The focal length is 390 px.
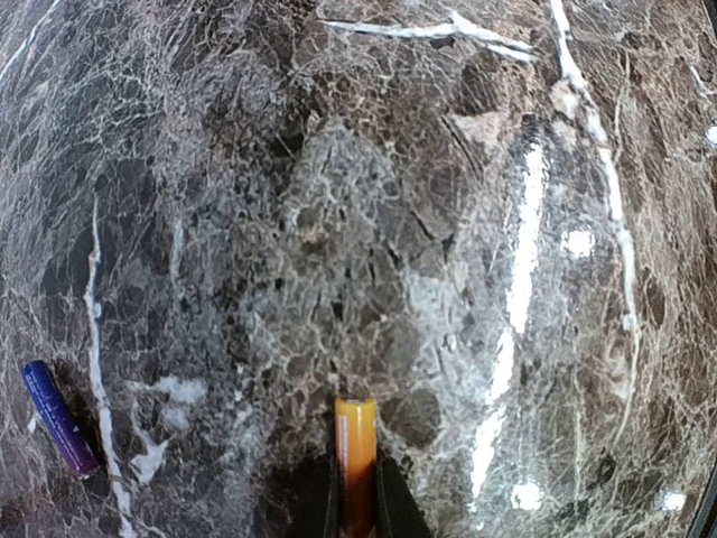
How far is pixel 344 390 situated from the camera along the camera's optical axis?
0.099m

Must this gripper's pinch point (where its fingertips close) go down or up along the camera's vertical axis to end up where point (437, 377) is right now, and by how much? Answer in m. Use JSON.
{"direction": "up", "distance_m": 0.026}

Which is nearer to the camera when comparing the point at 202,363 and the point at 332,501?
the point at 332,501

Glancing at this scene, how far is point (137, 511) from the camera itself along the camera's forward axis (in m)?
0.097

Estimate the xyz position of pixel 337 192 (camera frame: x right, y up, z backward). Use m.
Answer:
(-0.003, 0.021, -0.104)

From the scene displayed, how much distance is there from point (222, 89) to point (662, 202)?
151 mm

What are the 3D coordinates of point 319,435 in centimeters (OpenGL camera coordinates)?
(-0.8, -4.5, -9.8)

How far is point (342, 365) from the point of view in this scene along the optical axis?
99mm

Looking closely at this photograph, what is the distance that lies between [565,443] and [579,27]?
0.475ft

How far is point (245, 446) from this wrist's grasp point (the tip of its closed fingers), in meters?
0.032

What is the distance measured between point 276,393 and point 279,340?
0.015m

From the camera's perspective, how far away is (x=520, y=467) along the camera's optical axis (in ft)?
0.307

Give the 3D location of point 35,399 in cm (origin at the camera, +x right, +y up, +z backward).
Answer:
(-10.4, -4.3, -9.3)

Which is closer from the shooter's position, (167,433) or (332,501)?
(332,501)

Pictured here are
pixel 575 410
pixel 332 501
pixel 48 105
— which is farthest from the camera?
pixel 48 105

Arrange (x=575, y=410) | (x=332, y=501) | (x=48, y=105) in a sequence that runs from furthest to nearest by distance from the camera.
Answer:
1. (x=48, y=105)
2. (x=575, y=410)
3. (x=332, y=501)

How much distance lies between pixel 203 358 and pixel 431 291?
66 millimetres

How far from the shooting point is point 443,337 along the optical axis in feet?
0.324

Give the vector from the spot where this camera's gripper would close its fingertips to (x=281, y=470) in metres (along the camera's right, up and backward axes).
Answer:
(-0.021, -0.002, -0.005)

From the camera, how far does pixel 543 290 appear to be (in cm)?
9.9

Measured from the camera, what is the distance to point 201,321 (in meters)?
0.102

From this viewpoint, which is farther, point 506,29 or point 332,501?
point 506,29

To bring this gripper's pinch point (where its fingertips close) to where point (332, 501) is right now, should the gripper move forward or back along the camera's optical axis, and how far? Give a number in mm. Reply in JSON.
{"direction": "back", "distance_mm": 21}

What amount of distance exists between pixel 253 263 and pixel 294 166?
30 mm

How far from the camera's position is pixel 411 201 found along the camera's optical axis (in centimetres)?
10.3

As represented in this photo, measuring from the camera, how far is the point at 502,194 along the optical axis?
102 millimetres

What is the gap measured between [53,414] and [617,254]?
0.185 metres
